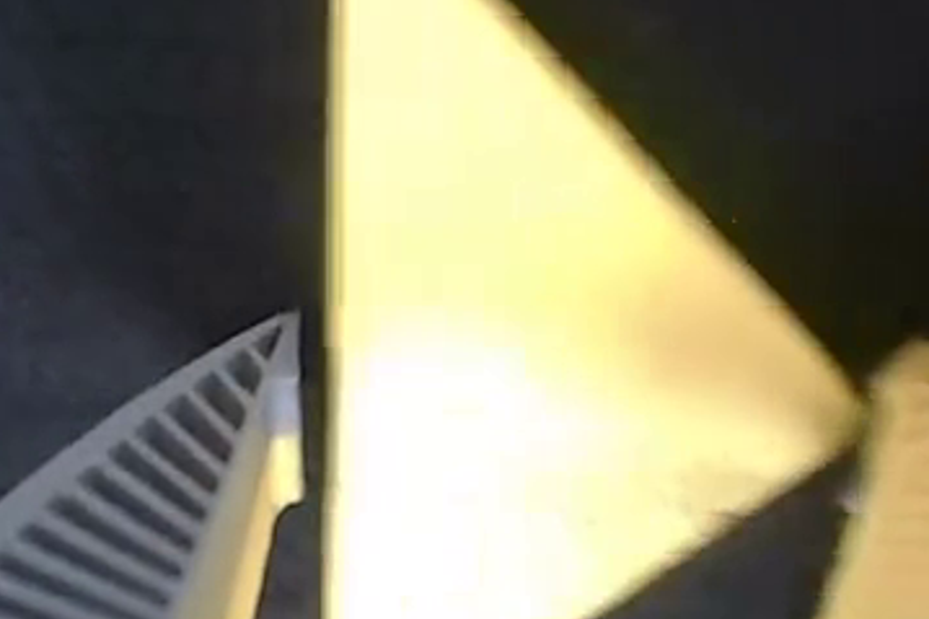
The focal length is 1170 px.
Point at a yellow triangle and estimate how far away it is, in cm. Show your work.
Location: (570, 382)
Endpoints: (330, 320), (796, 325)
Span in pixels = √((796 − 330)² + (325 − 320)²) = 466 px
Real span ≈ 4.2 cm
Depth = focal length × real span / span in pixels = 1170 × 4.2 / 466 = 10.5 cm
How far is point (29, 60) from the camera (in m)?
0.099
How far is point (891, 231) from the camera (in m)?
0.103
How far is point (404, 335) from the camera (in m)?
0.109
